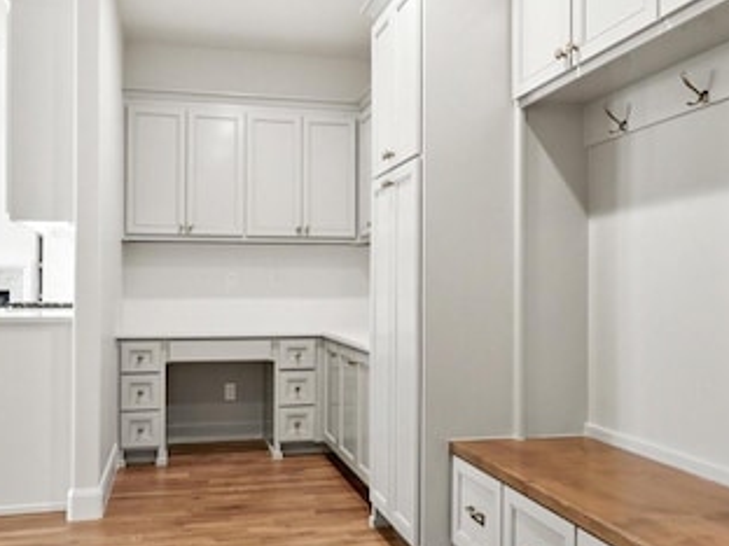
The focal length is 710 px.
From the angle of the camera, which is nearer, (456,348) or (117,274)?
(456,348)

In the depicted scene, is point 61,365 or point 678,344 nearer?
point 678,344

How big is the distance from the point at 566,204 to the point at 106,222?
7.80 feet

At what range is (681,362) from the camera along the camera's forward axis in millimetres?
2373

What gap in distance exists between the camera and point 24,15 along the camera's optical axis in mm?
4060

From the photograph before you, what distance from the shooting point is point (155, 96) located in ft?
16.1

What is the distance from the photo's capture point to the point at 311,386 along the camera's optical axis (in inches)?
189

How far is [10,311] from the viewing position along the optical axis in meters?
4.08

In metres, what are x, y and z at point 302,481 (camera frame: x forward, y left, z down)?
(4.18, 0.38, 1.25)

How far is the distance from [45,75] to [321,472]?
2.85 m

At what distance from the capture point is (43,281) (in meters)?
7.14

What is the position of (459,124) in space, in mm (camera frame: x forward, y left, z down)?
(2852, -368, -580)

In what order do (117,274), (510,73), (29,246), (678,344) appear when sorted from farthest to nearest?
(29,246), (117,274), (510,73), (678,344)

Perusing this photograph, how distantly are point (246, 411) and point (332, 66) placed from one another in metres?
2.64

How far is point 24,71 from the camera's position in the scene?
4.00 m

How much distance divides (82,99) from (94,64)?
0.18 metres

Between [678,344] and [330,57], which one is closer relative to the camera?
[678,344]

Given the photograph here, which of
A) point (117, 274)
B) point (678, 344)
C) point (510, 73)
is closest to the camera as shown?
point (678, 344)

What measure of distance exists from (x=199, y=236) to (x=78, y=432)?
186 centimetres

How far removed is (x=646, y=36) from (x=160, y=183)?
3545 millimetres

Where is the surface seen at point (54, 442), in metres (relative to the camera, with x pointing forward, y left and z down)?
(3.57, 1.60, 0.87)

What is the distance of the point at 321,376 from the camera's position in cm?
479

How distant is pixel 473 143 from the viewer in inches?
113
